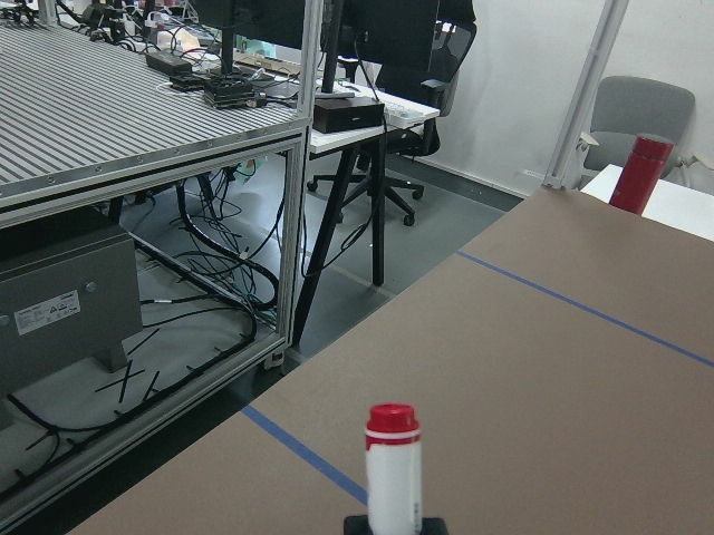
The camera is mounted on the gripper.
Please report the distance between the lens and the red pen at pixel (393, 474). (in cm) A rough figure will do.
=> Around 14 centimeters.
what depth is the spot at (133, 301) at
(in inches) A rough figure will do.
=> Around 53 inches.
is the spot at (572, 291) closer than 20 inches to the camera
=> No.
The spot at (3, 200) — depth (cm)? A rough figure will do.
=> Around 77 centimeters.
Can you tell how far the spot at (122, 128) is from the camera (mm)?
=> Around 1031 millimeters.
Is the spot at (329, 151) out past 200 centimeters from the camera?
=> No.
